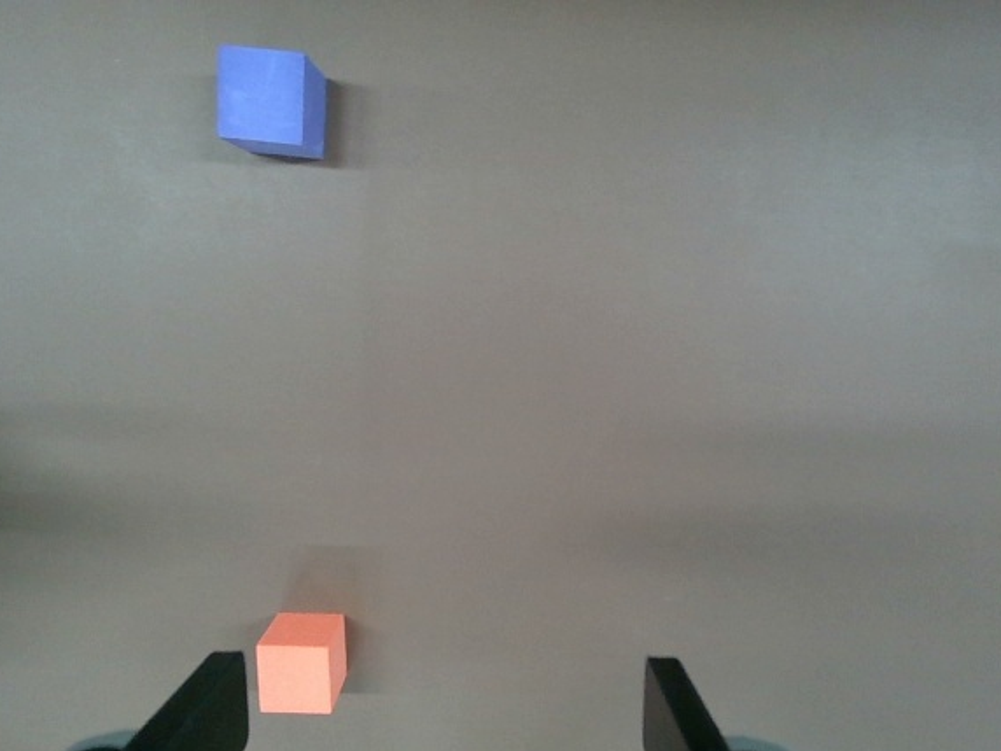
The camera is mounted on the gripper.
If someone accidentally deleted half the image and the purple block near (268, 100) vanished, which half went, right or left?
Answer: left
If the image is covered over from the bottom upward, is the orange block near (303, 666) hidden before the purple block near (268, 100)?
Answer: yes
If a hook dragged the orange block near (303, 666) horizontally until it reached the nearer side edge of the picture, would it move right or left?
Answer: left
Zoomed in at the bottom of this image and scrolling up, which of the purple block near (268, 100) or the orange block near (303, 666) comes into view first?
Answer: the orange block
